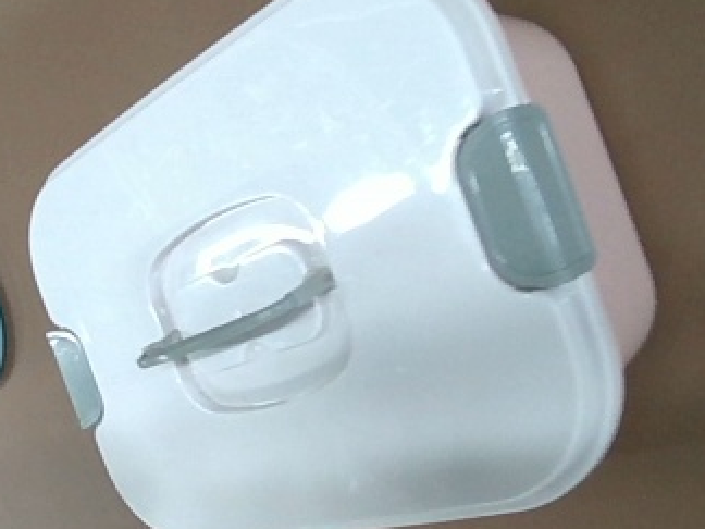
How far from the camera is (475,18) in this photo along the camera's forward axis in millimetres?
322

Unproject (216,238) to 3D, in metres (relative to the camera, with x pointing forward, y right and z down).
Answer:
(0.419, -0.068, -0.013)

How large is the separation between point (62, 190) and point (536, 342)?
11.33 inches

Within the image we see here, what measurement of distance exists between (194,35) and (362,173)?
0.298 metres

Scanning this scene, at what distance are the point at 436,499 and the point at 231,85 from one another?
206 mm

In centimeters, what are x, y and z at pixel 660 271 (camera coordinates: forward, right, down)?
(44.7, 15.5, 0.5)

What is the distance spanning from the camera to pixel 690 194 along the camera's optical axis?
43.4cm

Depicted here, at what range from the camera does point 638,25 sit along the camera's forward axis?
0.434 meters

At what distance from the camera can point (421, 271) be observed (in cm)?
34.8

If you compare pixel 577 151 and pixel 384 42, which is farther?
pixel 577 151

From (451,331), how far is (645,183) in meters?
0.160

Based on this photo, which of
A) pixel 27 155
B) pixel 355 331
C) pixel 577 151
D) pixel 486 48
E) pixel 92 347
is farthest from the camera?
pixel 27 155

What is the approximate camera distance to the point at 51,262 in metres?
0.493

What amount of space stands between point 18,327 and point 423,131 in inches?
24.16

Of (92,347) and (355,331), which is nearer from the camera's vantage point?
(355,331)

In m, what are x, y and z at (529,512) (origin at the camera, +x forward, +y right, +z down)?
(0.518, 0.108, 0.153)

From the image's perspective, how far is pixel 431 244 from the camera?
0.343 meters

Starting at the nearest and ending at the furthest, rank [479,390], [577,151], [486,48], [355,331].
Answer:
[486,48], [479,390], [355,331], [577,151]

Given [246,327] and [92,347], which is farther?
[92,347]

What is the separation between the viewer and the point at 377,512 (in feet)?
1.273

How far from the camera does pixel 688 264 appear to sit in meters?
0.440

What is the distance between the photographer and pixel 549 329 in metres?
0.320

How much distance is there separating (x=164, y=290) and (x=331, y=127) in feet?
0.490
